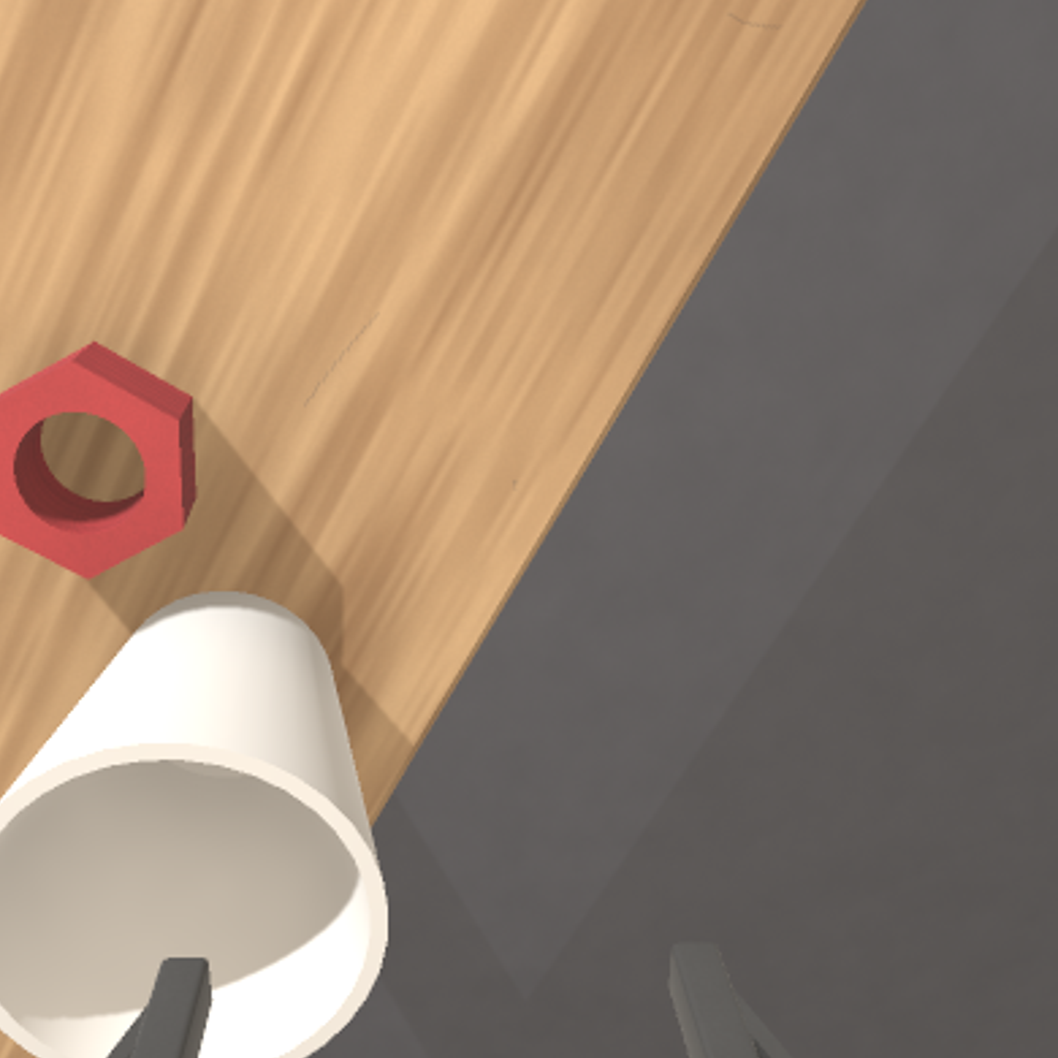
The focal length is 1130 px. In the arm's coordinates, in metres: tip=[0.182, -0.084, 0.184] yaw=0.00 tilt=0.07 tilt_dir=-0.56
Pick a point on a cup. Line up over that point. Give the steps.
Cup: pixel (183, 853)
Going straight down, the gripper lands at: (406, 636)
Offset right in the picture ≈ -0.050 m
Offset up in the picture ≈ -0.035 m
Picture right, in the arm's axes = (cos(yaw), sin(yaw)) = (cos(0.00), sin(0.00)) = (1.000, 0.000)
Picture up, in the arm's axes = (-sin(yaw), cos(yaw)) = (0.000, 1.000)
Move = offset right · picture right + offset up · picture up = -0.050 · (1.000, 0.000) + (-0.035) · (0.000, 1.000) = (-0.050, -0.035) m
New position = tip + move = (0.182, -0.084) + (-0.050, -0.035) = (0.132, -0.119) m
Length of the move = √((-0.050)² + (-0.035)²) = 0.061 m
Already lined up (within 0.02 m)? 0.061 ≥ 0.02, so no
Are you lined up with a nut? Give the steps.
Nut: pixel (61, 511)
Going straight down, the gripper lands at: (406, 636)
Offset right in the picture ≈ -0.070 m
Offset up in the picture ≈ 0.037 m
Picture right, in the arm's axes = (cos(yaw), sin(yaw)) = (cos(0.00), sin(0.00)) = (1.000, 0.000)
Picture up, in the arm's axes = (-sin(yaw), cos(yaw)) = (0.000, 1.000)
Move = offset right · picture right + offset up · picture up = -0.070 · (1.000, 0.000) + 0.037 · (0.000, 1.000) = (-0.070, 0.037) m
New position = tip + move = (0.182, -0.084) + (-0.070, 0.037) = (0.112, -0.047) m
Length of the move = √((-0.070)² + 0.037²) = 0.079 m
Lined up (within 0.02 m)? 0.079 ≥ 0.02, so no
